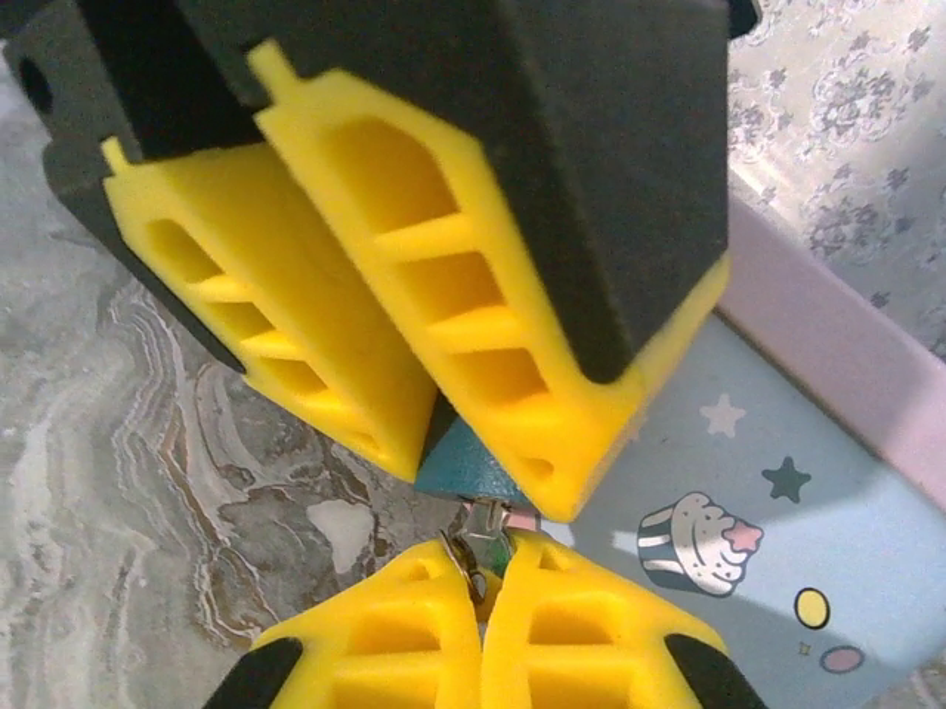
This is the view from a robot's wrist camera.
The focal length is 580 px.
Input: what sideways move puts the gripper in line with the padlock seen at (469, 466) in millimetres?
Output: 2 millimetres to the left, more or less.
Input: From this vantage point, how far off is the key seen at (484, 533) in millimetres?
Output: 92 millimetres from the camera.
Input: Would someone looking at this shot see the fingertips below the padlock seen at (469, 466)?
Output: Yes.
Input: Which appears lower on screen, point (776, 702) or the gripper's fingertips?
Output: Point (776, 702) is lower in the photo.
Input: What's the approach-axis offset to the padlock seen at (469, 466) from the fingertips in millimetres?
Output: Roughly 7 millimetres ahead of the tips.
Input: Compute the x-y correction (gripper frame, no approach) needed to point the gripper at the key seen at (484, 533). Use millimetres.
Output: It needs 0 millimetres to the right and 7 millimetres up.
